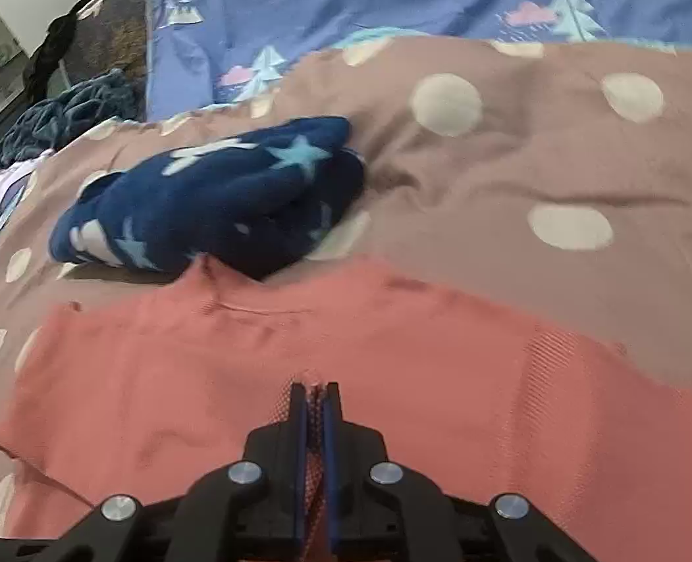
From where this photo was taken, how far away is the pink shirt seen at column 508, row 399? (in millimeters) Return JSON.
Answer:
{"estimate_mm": 151}
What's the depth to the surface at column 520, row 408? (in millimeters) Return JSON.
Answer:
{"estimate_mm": 146}
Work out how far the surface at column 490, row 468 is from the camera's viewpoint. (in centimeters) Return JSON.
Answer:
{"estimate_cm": 13.1}
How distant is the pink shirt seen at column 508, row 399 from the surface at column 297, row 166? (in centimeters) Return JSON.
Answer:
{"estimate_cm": 24.4}
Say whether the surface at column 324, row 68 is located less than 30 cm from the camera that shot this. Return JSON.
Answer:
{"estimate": false}
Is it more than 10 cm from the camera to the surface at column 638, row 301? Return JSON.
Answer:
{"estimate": true}
